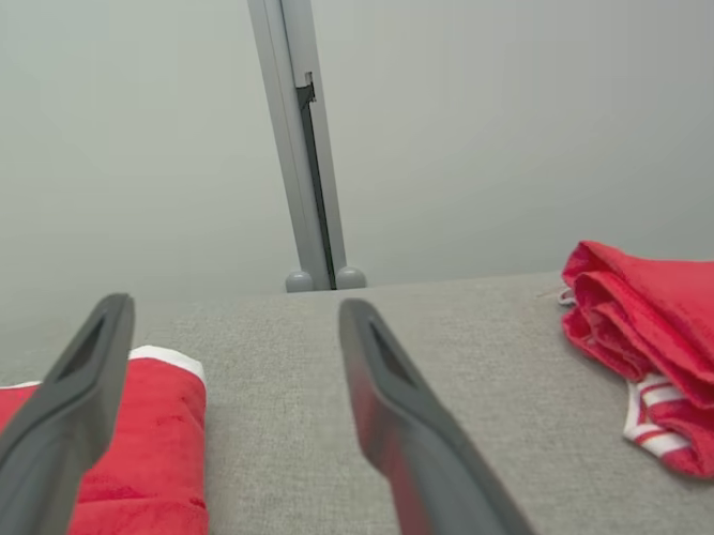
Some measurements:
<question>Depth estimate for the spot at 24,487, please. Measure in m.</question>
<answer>0.06 metres</answer>
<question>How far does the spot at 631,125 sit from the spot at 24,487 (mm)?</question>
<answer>699 millimetres</answer>
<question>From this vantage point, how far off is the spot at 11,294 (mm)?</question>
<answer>792 millimetres</answer>
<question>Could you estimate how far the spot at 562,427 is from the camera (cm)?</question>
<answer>27 centimetres</answer>
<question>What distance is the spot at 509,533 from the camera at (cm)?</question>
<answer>6 centimetres</answer>
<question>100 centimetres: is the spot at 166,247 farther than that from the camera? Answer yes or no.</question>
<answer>no</answer>
